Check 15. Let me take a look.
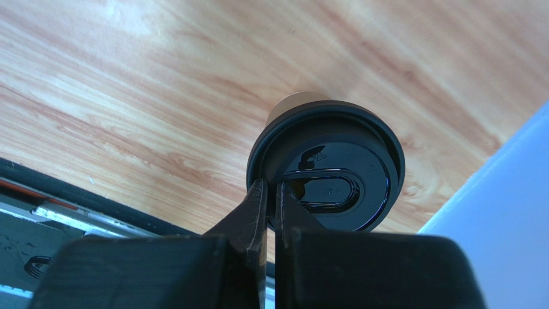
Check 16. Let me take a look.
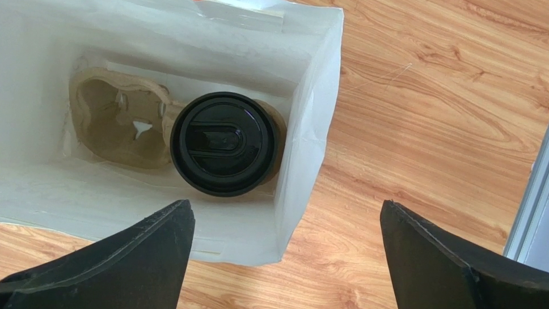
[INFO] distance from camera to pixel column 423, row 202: 0.428 m
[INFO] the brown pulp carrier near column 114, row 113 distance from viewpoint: 0.401 m
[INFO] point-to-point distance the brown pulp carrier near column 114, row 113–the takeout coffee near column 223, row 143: 0.171 m
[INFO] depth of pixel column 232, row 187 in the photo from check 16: 0.300 m
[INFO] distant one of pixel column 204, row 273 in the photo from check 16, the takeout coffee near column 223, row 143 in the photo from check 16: pixel column 204, row 273 in the photo from check 16
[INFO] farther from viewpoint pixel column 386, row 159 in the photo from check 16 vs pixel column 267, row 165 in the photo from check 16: pixel column 386, row 159 in the photo from check 16
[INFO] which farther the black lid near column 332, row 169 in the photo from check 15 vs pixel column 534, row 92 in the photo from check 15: pixel column 534, row 92 in the photo from check 15
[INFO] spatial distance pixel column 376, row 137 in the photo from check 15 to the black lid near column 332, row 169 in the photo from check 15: 0.028 m
